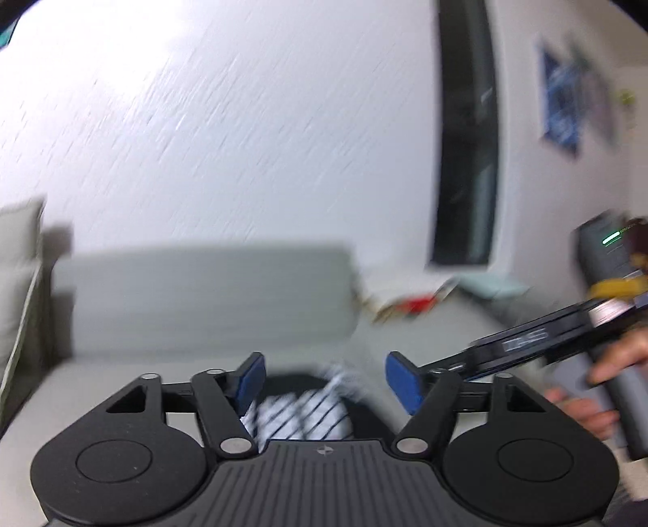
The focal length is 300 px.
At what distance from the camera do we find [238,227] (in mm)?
825

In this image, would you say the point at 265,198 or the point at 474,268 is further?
the point at 474,268

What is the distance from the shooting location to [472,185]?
1.071m

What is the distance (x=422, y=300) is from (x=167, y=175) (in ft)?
2.510

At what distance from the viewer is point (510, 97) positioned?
3.178 ft

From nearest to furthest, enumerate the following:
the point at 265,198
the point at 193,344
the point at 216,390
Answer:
the point at 216,390
the point at 193,344
the point at 265,198

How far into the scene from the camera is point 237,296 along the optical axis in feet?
2.388

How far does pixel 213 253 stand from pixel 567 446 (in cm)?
76.7

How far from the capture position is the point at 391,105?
2.760 ft

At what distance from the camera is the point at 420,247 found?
3.323 feet

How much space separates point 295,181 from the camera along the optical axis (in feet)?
2.743

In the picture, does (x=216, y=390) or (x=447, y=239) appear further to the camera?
(x=447, y=239)

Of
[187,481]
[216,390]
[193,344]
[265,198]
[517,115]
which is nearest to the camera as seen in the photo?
[187,481]

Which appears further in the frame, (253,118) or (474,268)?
(474,268)

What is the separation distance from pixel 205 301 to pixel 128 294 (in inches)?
8.23

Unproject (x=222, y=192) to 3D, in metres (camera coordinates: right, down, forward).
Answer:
(-0.294, -0.270, 0.786)

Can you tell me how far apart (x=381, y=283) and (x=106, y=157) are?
0.858 m

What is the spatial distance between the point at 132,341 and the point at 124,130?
0.587 m

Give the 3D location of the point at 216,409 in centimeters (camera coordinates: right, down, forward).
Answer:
(-3.0, 3.3, 7.5)

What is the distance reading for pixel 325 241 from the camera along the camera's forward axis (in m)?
0.833

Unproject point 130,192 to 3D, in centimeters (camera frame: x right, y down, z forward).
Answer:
(-55.9, -27.4, 70.0)

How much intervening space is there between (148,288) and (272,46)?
0.773m

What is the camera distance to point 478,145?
1.008 meters
